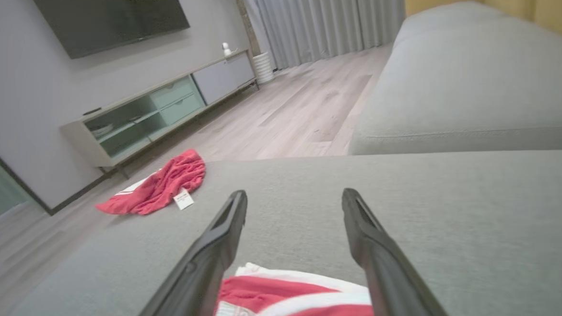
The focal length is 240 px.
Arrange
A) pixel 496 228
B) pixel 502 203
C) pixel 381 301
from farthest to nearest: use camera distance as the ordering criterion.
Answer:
pixel 502 203 → pixel 496 228 → pixel 381 301

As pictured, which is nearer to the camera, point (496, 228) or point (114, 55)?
point (496, 228)

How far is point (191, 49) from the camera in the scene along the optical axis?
2722 mm

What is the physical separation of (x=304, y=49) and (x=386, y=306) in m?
4.099

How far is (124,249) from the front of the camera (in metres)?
0.369

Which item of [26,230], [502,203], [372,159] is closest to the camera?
[502,203]

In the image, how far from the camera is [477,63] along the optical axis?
23.28 inches

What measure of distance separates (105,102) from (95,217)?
1.064 m

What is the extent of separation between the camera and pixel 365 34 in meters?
3.265

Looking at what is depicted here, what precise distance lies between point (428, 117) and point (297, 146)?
3.050 feet

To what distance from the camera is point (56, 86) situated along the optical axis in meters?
1.766

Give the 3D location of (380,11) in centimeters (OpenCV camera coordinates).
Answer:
(126.9, -185.5, 305.8)

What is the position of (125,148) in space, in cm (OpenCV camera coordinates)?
(-121.0, -7.3, 188.8)

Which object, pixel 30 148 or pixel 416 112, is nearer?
pixel 416 112

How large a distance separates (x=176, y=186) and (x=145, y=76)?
2.293 metres

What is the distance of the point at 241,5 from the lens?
3.164 m

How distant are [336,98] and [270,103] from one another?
73.6cm

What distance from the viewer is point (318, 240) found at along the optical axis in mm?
248

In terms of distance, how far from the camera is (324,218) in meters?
0.274

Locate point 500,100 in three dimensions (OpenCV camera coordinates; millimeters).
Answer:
(417, -110, 428)

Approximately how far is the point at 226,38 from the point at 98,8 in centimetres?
147.2

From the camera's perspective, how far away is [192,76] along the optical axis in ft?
7.523
